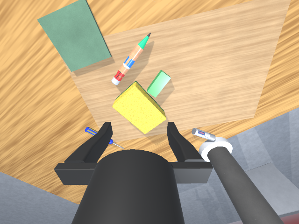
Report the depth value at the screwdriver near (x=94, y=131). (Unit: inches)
The screwdriver near (x=94, y=131) is at a depth of 11.7 in.
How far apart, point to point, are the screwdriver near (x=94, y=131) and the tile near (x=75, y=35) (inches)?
The straight-line distance between the screwdriver near (x=94, y=131) and the tile near (x=75, y=35) is 8.1 in.
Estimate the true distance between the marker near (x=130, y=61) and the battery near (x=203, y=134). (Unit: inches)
Measured point to point, the marker near (x=130, y=61) and the battery near (x=203, y=134) are 9.9 in apart.
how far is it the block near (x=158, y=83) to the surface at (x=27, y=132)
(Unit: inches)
Between the block near (x=158, y=83) and the surface at (x=27, y=132), the distance is 13.9 in.
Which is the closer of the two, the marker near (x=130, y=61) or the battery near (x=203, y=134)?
Looking at the marker near (x=130, y=61) and the battery near (x=203, y=134), what sits nearer the lens is the marker.
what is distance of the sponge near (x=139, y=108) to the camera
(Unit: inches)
In this image, the depth of the sponge near (x=139, y=108) is roughly 9.4 in.
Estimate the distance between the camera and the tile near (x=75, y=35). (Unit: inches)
The picture puts the tile near (x=75, y=35) at a depth of 7.7 in.
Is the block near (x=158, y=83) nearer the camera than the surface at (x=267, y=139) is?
yes
